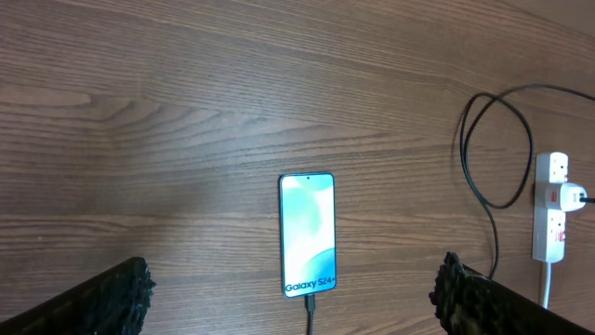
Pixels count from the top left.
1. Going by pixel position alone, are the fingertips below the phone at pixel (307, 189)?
Yes
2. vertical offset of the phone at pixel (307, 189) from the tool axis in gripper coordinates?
Down 12.4cm
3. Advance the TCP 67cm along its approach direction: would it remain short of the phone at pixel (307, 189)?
No
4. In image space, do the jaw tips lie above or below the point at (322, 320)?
Above
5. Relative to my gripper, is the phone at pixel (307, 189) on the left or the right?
right
